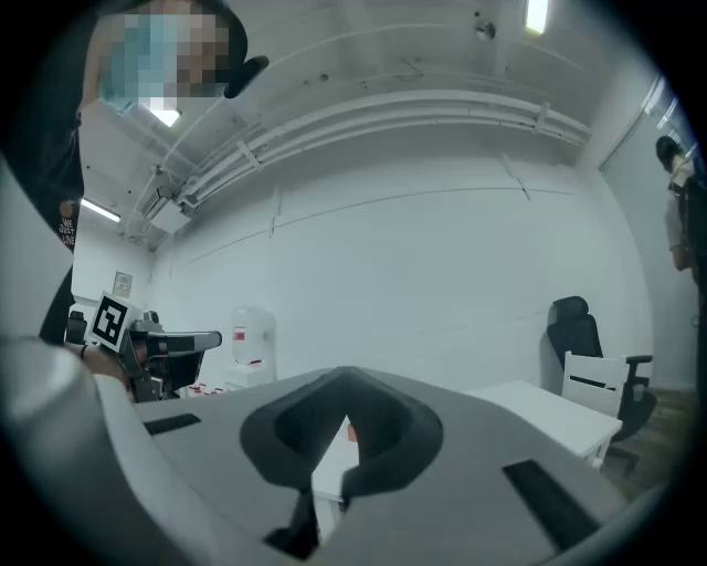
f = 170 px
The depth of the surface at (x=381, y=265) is 118.3 cm.
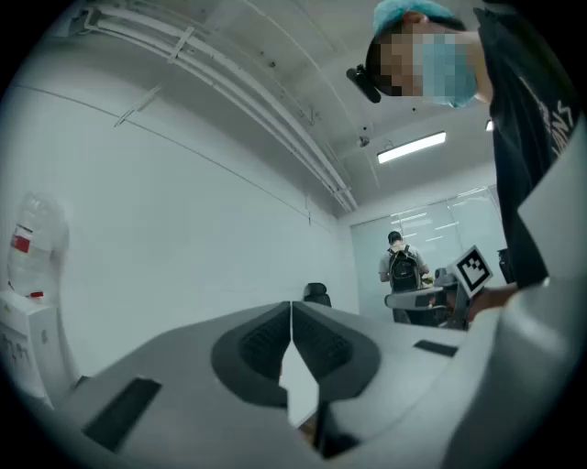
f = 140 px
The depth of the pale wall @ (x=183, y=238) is 79.5 cm.
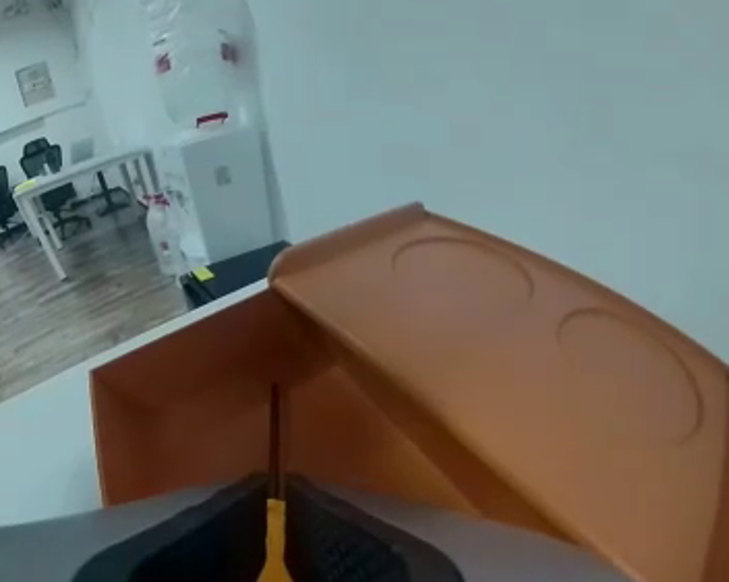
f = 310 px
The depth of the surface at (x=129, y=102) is 178.6 cm.
